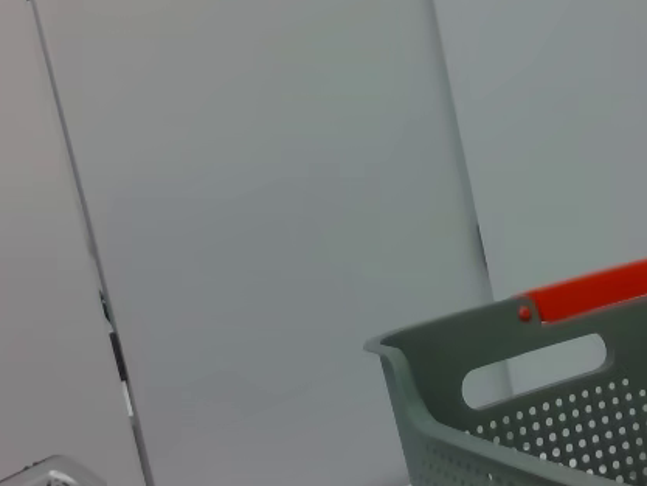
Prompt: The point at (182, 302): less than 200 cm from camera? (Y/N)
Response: Y

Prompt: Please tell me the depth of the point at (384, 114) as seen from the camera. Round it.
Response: 92 cm

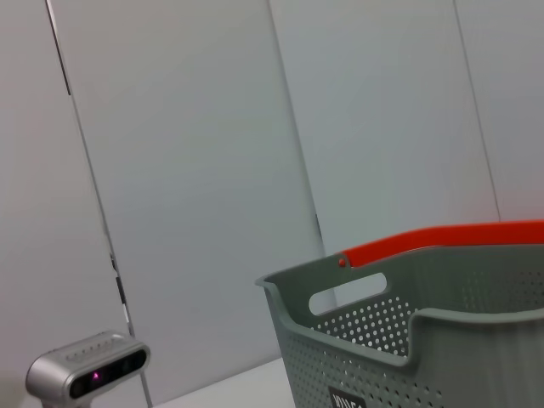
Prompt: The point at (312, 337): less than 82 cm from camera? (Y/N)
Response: Y

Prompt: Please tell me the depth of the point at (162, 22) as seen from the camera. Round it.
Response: 88 cm

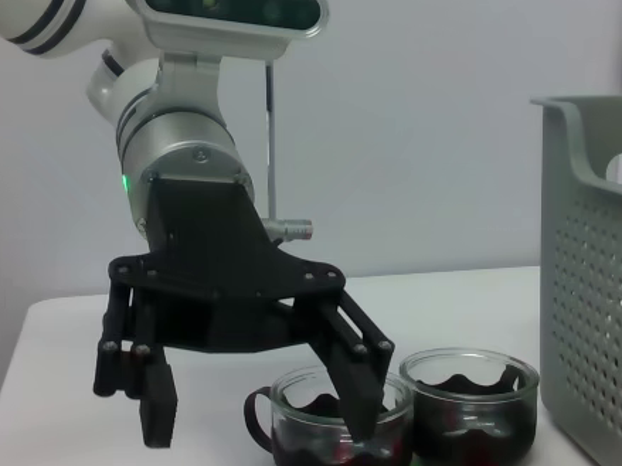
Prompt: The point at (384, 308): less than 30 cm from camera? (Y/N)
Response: N

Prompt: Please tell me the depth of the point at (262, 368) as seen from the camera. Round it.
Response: 65 cm

